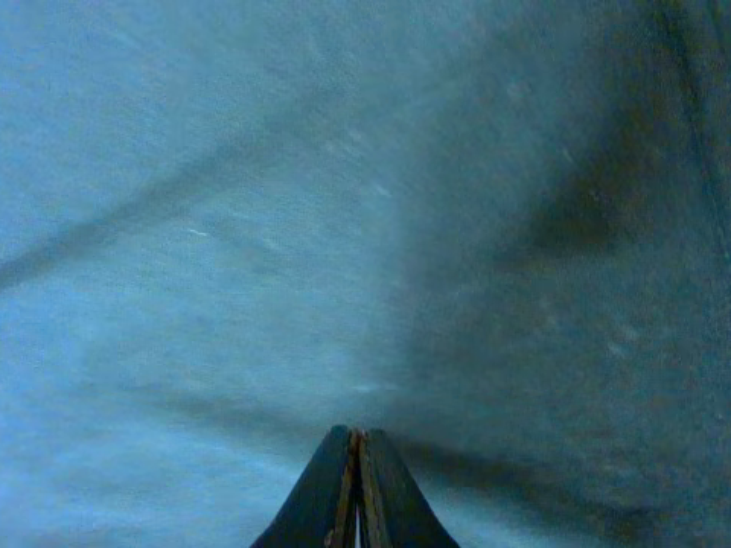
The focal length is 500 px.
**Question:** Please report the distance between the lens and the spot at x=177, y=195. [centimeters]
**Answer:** 13 centimeters

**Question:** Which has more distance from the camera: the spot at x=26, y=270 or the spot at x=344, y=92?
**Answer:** the spot at x=26, y=270

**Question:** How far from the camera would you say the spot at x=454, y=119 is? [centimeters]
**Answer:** 10 centimeters

